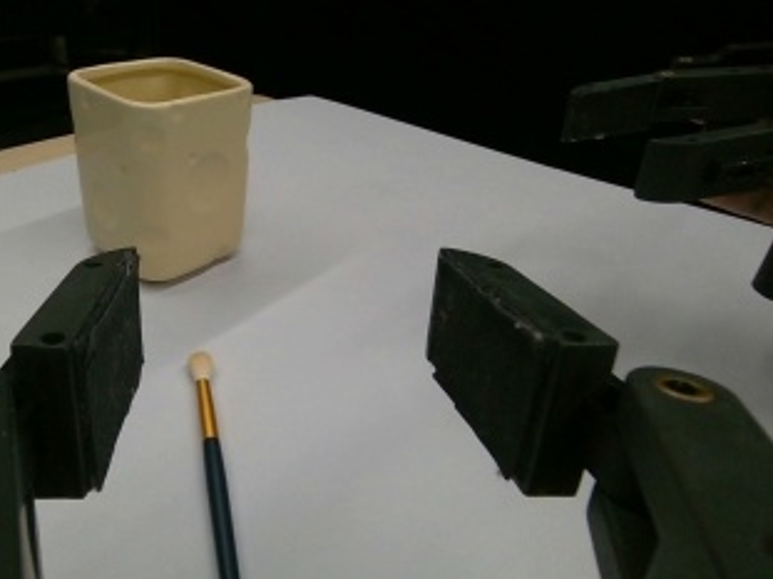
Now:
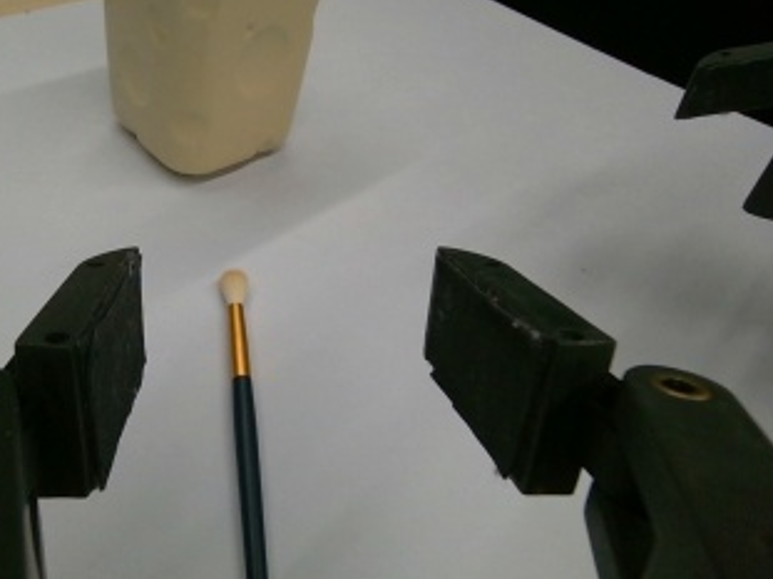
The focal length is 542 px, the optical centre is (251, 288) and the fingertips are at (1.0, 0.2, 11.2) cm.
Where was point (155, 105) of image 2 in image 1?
[123, 226]
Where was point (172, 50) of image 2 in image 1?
[133, 178]
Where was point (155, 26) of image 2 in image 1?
[117, 161]
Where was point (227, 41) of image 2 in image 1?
[176, 167]
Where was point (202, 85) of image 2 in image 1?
[160, 204]
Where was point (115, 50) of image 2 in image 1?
[86, 187]
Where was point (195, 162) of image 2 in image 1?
[161, 270]
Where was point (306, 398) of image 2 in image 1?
[272, 453]
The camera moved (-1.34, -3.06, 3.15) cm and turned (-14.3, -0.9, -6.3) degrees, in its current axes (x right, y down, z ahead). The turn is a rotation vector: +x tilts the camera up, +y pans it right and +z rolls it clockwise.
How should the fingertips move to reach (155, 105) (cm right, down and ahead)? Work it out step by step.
In image 1: (123, 226)
Lens distortion: small
With the camera's turn undone = (123, 226) rotated by (14.3, 0.9, 6.3) degrees = (140, 68)
Shift in y = 68 − 105 = -37 px
Pixels from centre = 68 − 288 = -220 px
Depth = (focal length × move down − pixels from centre × move ahead) ÷ shift = (542 × (-3.06) − (-220) × 3.15) ÷ (-37) = (-1658.52 − (-693)) ÷ (-37) = -965.52 ÷ (-37) = 26.1 cm
Right of the camera = (x − centre x) × depth ÷ focal length = (155 − 251) × 26.1 ÷ 542 = -4.6 cm
Down from the camera = (y − centre y) × depth ÷ focal length = (105 − 288) × 26.1 ÷ 542 = -8.8 cm
From the fingertips = (right, down, depth) − fingertips = (-4.6, -8.8, 26.1) − (1.0, 0.2, 11.2) = (-5.6, -9.0, 14.9) cm
Is that point where the fingertips would close? no
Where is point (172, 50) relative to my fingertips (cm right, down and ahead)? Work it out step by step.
In image 1: (133, 178)
Lens distortion: small
With the camera's turn undone = (133, 178) rotated by (14.3, 0.9, 6.3) degrees = (153, 14)
Shift in y = 14 − 50 = -36 px
Pixels from centre = 14 − 288 = -274 px
Depth = (focal length × move down − pixels from centre × move ahead) ÷ shift = (542 × (-3.06) − (-274) × 3.15) ÷ (-36) = (-1658.52 − (-863.1)) ÷ (-36) = -795.42 ÷ (-36) = 22.1 cm
Right of the camera = (x − centre x) × depth ÷ focal length = (172 − 251) × 22.1 ÷ 542 = -3.2 cm
Down from the camera = (y − centre y) × depth ÷ focal length = (50 − 288) × 22.1 ÷ 542 = -9.7 cm
From the fingertips = (right, down, depth) − fingertips = (-3.2, -9.7, 22.1) − (1.0, 0.2, 11.2) = (-4.2, -9.9, 10.9) cm
Is that point where the fingertips would close? no
